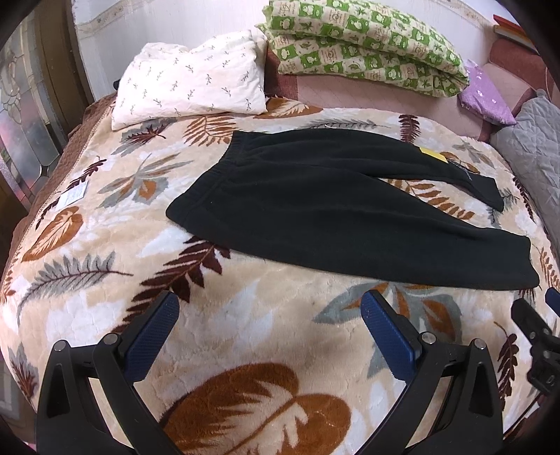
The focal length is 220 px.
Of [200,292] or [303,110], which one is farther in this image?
[303,110]

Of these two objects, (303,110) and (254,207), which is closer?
(254,207)

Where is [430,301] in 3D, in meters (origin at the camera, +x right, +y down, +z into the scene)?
(0.156, 0.070, 0.157)

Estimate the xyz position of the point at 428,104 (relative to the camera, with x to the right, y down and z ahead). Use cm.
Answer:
(43.3, -33.8, 38.9)

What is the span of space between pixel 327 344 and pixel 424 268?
0.126 meters

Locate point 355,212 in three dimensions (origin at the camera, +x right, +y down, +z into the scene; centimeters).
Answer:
(9.1, -1.8, 21.6)

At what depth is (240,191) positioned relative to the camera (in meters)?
0.233

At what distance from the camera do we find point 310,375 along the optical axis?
129 mm

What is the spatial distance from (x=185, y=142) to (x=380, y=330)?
0.403m

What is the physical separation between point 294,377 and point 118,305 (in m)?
0.169

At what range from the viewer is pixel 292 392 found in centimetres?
12.1

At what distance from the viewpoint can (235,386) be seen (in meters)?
0.125

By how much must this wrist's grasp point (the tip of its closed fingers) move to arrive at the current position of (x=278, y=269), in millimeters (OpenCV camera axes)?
(9, 1, 60)

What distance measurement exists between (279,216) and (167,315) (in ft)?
0.488

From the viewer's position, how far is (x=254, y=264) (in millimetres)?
194

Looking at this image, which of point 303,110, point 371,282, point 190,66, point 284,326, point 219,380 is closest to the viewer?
point 219,380

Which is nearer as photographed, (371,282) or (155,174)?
(371,282)

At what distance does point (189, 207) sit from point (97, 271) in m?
0.136

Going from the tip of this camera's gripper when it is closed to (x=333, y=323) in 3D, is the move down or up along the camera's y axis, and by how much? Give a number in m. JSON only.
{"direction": "down", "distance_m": 0.041}

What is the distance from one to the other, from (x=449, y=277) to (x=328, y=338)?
150 millimetres

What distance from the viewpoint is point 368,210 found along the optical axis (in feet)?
0.707

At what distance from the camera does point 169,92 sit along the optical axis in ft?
1.176

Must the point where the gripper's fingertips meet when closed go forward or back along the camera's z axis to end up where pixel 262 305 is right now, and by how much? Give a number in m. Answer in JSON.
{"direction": "forward", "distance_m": 0.038}

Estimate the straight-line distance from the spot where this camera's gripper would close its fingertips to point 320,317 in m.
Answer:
0.063

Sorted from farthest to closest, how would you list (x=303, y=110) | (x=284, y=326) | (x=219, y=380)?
(x=303, y=110) → (x=284, y=326) → (x=219, y=380)

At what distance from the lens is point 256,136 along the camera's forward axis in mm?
326

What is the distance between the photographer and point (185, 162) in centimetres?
30.9
